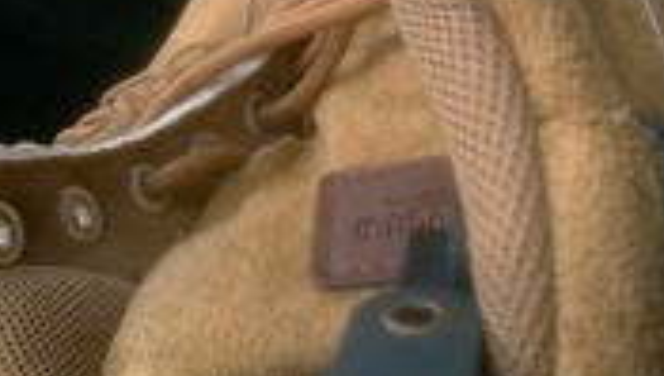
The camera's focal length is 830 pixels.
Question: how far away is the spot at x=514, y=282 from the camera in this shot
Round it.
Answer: The spot at x=514, y=282 has a depth from the camera of 7 cm.

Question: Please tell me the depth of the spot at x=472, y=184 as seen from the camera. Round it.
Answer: The spot at x=472, y=184 is at a depth of 8 cm.

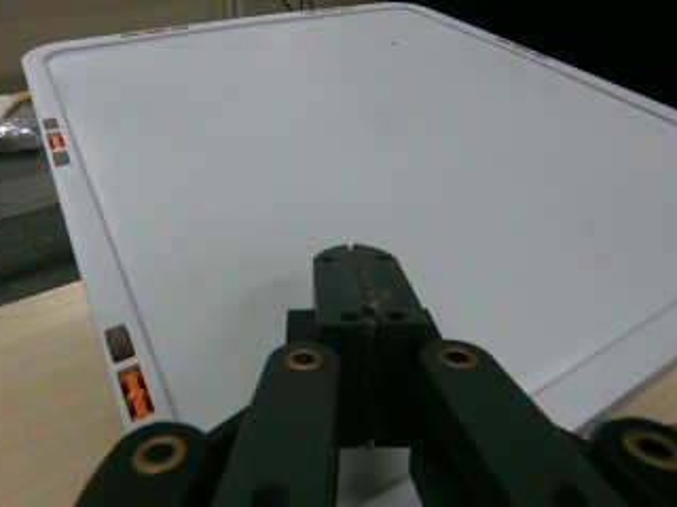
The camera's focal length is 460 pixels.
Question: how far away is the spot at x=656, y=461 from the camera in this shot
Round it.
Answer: The spot at x=656, y=461 has a depth from the camera of 5 cm.

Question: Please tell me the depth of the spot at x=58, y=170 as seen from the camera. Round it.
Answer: The spot at x=58, y=170 is at a depth of 14 cm.

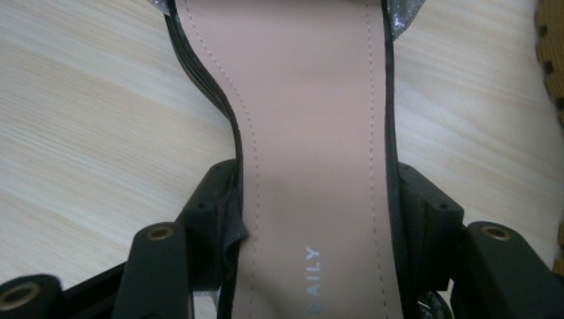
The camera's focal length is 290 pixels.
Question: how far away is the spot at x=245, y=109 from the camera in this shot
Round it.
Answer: The spot at x=245, y=109 has a depth from the camera of 9 cm.

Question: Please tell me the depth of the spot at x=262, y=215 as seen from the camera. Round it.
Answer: The spot at x=262, y=215 is at a depth of 8 cm.

